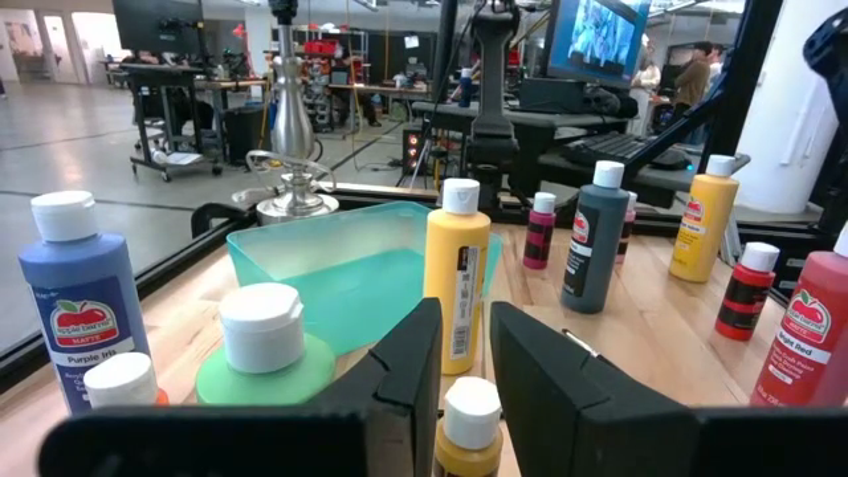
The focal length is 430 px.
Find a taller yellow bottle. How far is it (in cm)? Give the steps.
Position in the image: (457, 280)
Endpoints: (447, 375), (462, 178)
Size in pixels = √((462 − 447)² + (375 − 178)²) = 198 px
True size ≈ 16.7 cm
Depth = focal length × true size / size in pixels = 430 × 16.7 / 198 = 36.3 cm
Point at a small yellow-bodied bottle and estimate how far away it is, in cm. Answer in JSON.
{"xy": [471, 423], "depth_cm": 18.9}
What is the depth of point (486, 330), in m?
0.438
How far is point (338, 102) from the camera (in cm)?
483.8
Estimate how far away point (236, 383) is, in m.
0.142
